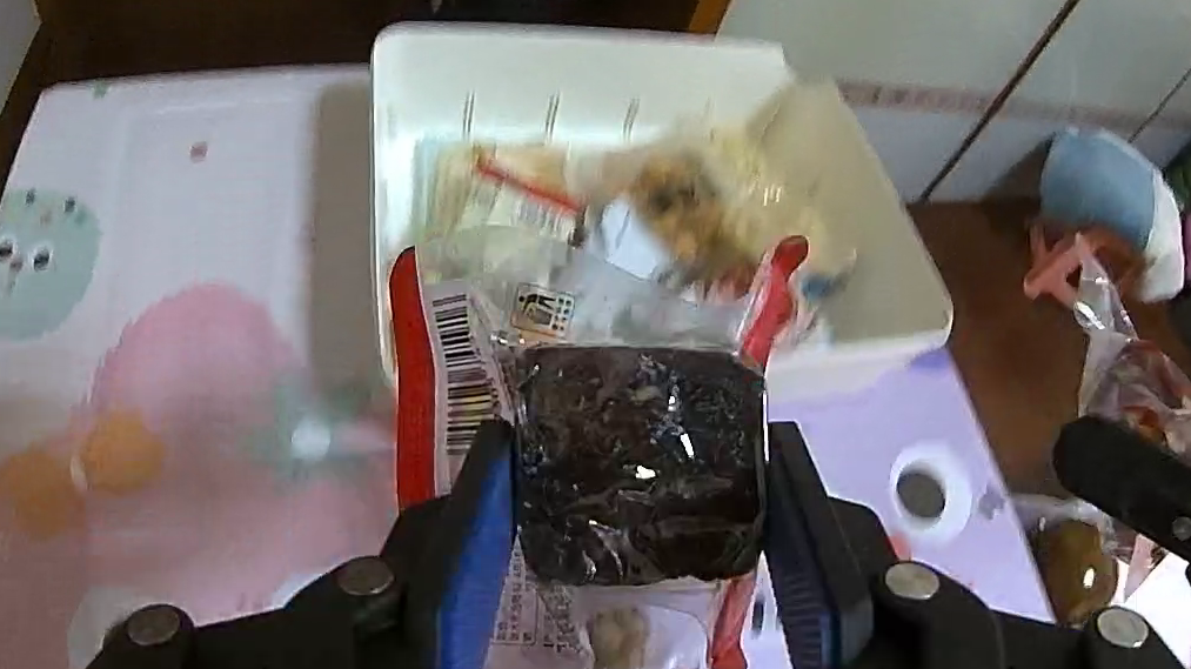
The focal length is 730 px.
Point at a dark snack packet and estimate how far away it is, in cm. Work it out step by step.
Position in the image: (641, 448)
Edges: (517, 465), (762, 465)
Size in pixels = 762 − 517 = 245 px
Real size ≈ 3.8 cm
Distance = focal length × real size ÷ size in pixels = 730 × 3.8 ÷ 245 = 11.3 cm
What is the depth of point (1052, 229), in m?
1.546
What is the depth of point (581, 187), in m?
0.450
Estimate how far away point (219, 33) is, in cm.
138.6
